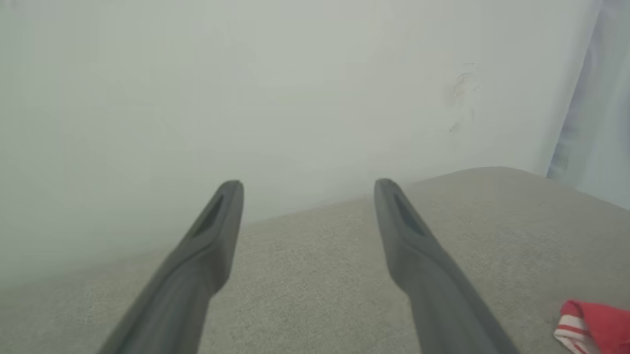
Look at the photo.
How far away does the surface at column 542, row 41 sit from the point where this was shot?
Approximately 0.783 m
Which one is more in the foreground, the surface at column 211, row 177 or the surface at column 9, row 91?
The surface at column 9, row 91
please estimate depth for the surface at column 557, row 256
Approximately 0.343 m
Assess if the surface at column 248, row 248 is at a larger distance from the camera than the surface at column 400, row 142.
No
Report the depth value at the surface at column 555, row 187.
Approximately 0.507 m
